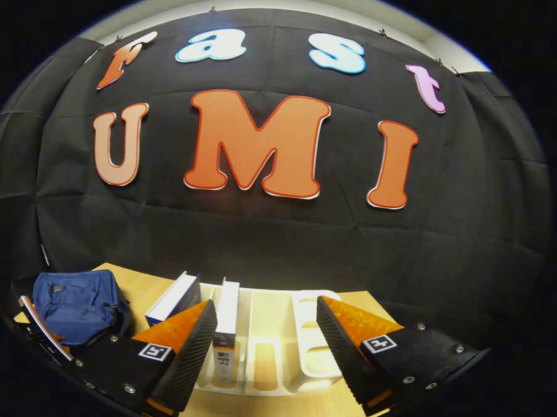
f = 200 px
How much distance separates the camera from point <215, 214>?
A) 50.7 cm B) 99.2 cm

A) 50.7 cm

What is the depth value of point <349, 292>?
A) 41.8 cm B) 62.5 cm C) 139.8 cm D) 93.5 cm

B) 62.5 cm

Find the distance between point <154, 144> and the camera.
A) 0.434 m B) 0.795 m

A) 0.434 m

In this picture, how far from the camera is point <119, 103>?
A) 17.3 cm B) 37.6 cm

B) 37.6 cm

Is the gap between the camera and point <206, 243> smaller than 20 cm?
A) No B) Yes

A) No

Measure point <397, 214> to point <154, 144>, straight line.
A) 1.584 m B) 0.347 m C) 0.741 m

C) 0.741 m

